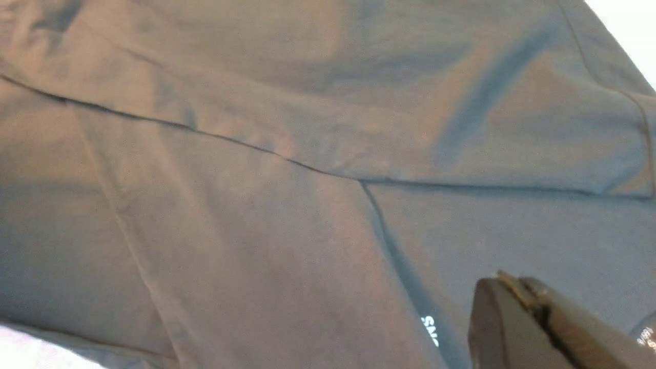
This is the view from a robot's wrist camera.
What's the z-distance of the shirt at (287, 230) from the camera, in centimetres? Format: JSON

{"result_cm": 34.8}

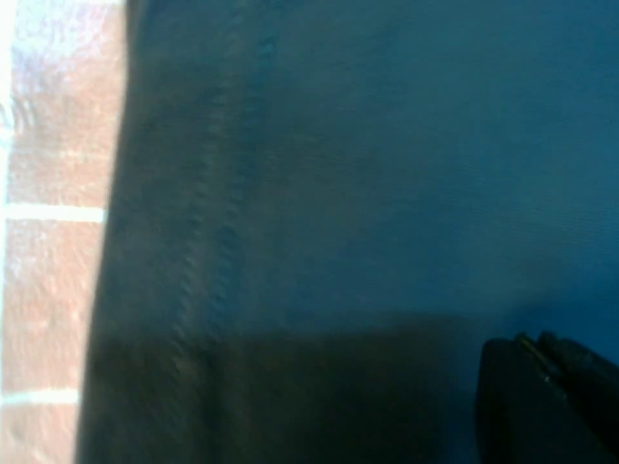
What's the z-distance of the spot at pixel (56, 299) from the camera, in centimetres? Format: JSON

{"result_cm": 11.4}

